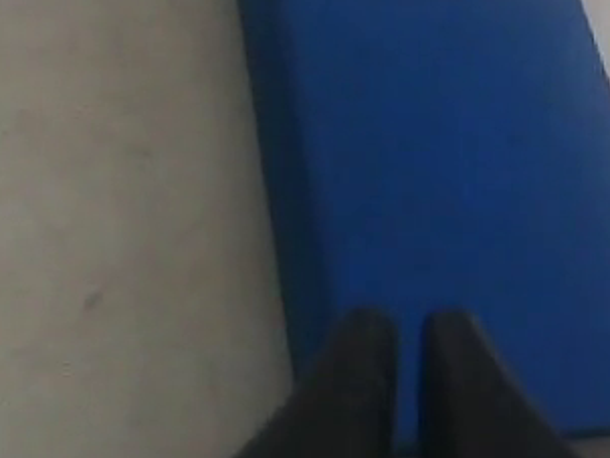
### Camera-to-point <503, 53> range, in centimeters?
roughly 35.1 centimeters

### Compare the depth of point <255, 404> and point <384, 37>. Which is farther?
point <384, 37>

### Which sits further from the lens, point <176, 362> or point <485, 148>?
point <485, 148>

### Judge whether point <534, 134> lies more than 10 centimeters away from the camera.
yes

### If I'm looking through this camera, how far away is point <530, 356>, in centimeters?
roughly 29.4 centimeters

